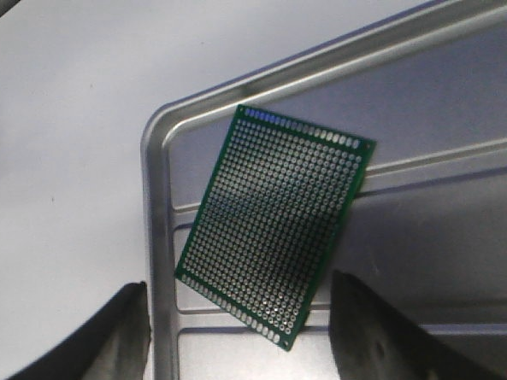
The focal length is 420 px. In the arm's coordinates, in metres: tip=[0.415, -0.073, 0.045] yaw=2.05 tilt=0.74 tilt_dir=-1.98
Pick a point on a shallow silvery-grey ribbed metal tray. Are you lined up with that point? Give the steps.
Shallow silvery-grey ribbed metal tray: pixel (415, 83)
Going straight down, the gripper lands at: (300, 302)
Error right in the picture ≈ 0.046 m
Error up in the picture ≈ 0.071 m
Picture right, in the arm's axes = (cos(yaw), sin(yaw)) = (cos(2.05), sin(2.05)) = (-0.461, 0.887)
Picture up, in the arm's axes = (-sin(yaw), cos(yaw)) = (-0.887, -0.461)
Move = error right × picture right + error up × picture up = 0.046 × (-0.461, 0.887) + 0.071 × (-0.887, -0.461) = (-0.084, 0.008) m
Goal = tip + move = (0.415, -0.073) + (-0.084, 0.008) = (0.331, -0.065) m
Distance to move = √((-0.084)² + 0.008²) = 0.084 m
Lined up (within 0.02 m)? 0.084 ≥ 0.02, so no
